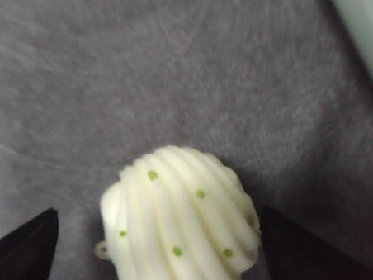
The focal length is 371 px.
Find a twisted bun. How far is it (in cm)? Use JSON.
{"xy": [177, 243], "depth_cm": 10.8}
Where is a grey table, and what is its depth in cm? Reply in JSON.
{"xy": [137, 58], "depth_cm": 15.6}
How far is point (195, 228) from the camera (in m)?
0.11
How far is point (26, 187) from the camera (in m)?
0.15
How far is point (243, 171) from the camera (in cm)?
14.9
